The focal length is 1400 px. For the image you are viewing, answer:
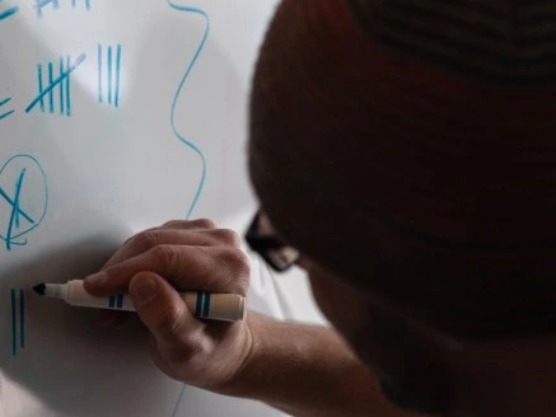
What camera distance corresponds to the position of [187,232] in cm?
102

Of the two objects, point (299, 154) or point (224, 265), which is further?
point (224, 265)

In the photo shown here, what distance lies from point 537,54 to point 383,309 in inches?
6.7

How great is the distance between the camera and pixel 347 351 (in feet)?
3.58

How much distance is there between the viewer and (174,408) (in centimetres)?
107

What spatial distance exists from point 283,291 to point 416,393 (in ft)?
1.34

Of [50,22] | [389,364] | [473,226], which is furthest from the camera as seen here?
[50,22]

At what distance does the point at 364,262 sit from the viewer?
25.6 inches

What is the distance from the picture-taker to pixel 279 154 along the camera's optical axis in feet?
2.16

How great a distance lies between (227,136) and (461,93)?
0.50 meters

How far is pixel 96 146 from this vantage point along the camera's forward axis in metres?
1.01

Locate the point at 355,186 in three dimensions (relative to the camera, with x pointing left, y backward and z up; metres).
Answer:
(-0.03, -0.63, 0.01)

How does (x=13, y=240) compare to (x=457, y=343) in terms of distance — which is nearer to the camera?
(x=457, y=343)

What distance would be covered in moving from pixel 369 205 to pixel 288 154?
0.16 ft

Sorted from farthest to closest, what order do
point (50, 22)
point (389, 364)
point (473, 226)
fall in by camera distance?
1. point (50, 22)
2. point (389, 364)
3. point (473, 226)

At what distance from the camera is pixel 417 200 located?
2.03 feet

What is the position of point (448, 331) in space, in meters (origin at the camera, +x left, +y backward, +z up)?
(-0.08, -0.66, -0.06)

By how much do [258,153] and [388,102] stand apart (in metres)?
0.09

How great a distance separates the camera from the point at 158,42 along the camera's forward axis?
1032 mm

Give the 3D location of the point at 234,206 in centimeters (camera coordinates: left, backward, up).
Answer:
(3, -109, 0)

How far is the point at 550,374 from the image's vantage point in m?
0.71

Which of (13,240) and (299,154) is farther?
(13,240)

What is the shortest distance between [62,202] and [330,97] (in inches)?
16.4
